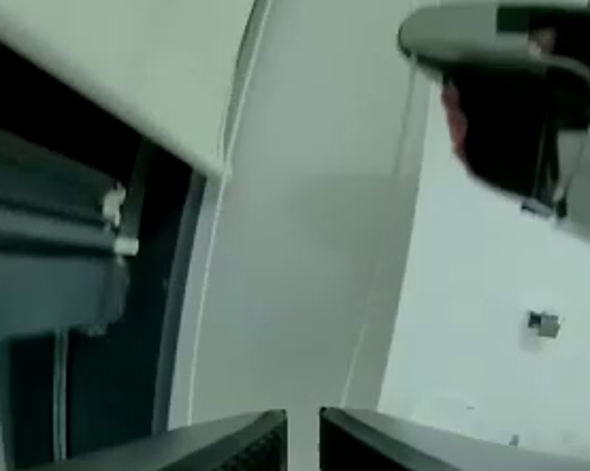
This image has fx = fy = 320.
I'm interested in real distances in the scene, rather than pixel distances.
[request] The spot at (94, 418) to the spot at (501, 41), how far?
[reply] 53.4 centimeters.
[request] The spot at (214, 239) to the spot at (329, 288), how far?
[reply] 14.2 centimeters.
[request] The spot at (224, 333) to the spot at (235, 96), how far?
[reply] 28.2 centimeters.
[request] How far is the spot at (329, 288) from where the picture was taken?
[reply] 33.3 centimeters.
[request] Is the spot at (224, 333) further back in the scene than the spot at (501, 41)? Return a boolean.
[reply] True
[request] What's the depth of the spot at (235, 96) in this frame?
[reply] 37.8 centimeters.
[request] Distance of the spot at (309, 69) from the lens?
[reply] 36.6 centimeters.
